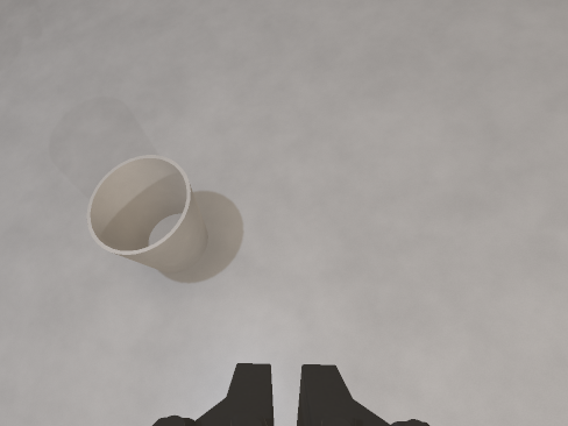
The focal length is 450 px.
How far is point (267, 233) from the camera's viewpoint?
39.6 centimetres

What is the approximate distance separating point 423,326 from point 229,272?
0.159 meters

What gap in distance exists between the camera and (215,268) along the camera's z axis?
15.33 inches

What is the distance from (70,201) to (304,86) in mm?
267

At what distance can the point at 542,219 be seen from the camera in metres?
0.361

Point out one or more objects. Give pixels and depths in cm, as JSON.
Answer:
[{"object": "cup", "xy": [148, 214], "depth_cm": 40.2}]

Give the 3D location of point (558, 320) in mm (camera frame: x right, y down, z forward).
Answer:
(190, 75, 328)

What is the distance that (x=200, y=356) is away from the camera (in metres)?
0.357

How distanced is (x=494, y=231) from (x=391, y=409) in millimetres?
158

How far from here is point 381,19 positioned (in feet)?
1.584

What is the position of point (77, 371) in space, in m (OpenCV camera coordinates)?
(-0.177, 0.135, 0.368)

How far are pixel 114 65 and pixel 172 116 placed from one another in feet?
0.401

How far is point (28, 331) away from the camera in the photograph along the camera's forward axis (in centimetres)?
39.3

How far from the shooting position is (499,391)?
314mm

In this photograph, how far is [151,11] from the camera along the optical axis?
0.559 m
